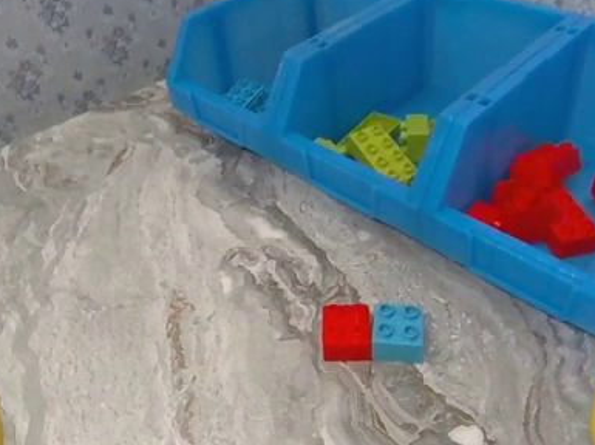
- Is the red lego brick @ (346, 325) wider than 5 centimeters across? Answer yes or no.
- no
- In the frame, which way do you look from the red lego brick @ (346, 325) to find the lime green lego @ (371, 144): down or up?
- up
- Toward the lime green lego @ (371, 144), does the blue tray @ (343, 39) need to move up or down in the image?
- down
